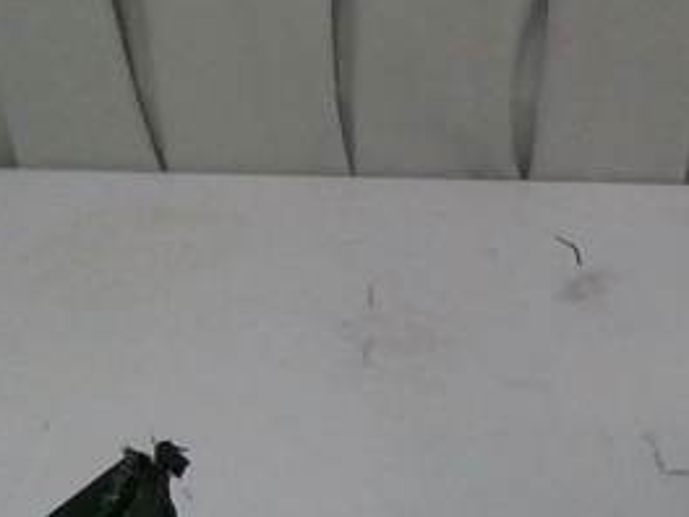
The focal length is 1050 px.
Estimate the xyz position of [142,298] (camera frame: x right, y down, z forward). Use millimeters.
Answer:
(-108, 22, 588)

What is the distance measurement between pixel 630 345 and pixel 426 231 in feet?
0.514

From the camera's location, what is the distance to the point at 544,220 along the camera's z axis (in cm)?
64.5

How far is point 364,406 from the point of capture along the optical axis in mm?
502

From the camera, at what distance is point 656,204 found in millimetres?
657

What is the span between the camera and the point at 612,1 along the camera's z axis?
590mm

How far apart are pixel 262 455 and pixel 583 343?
0.580 ft

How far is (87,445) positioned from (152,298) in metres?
0.117

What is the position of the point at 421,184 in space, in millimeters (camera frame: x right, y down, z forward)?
(52, -49, 690)

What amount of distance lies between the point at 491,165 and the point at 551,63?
87mm

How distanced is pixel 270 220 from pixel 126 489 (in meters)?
0.563

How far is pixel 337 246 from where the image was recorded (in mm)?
626

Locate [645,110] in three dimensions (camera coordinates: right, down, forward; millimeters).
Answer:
(191, -93, 640)

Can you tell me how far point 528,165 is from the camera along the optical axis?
2.242 ft

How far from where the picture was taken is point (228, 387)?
1.705ft

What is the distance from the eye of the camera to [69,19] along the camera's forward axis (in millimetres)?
638

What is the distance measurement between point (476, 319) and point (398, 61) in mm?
177

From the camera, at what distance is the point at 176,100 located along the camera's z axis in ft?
2.216
